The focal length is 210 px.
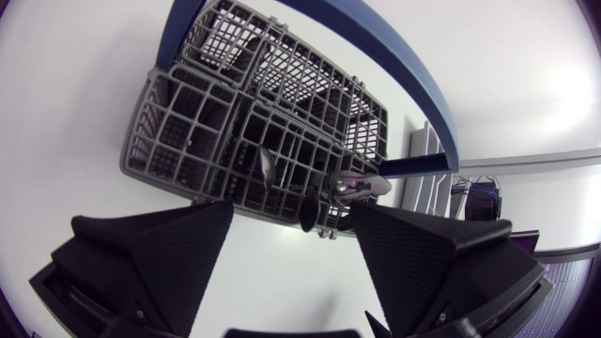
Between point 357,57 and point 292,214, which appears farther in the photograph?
point 357,57

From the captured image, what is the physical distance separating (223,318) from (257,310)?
0.052 meters

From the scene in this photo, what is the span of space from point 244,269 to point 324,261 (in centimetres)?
13.7

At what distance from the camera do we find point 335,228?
6.67 inches

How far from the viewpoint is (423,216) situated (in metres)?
0.067

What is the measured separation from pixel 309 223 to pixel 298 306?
243 millimetres

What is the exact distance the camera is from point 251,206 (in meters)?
0.135

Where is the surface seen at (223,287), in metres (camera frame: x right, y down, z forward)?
(-0.086, 0.172, 0.222)

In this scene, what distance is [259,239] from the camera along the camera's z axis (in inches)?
10.12

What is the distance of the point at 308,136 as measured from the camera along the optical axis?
0.541 ft

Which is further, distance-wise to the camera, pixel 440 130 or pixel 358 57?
pixel 358 57

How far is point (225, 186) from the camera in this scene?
0.409 ft

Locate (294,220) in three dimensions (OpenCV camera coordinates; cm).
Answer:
(0.2, 4.8, 14.8)

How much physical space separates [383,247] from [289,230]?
0.218 metres

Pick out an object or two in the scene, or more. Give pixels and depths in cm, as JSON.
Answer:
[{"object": "cutlery", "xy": [362, 184], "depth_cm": 15.8}]

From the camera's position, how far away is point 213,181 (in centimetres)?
12.2

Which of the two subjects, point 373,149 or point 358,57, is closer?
point 373,149

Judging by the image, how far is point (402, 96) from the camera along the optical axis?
0.503 metres
